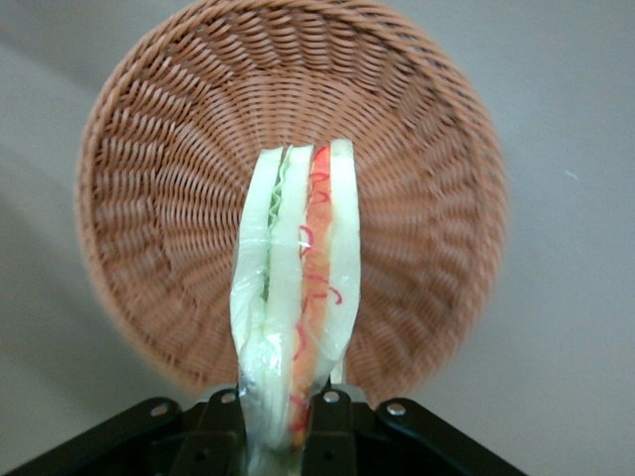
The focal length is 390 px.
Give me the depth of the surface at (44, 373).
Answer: approx. 36.5 centimetres
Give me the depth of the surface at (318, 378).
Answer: approx. 12.9 centimetres
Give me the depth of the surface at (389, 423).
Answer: approx. 10.4 centimetres
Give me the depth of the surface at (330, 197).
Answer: approx. 17.3 centimetres
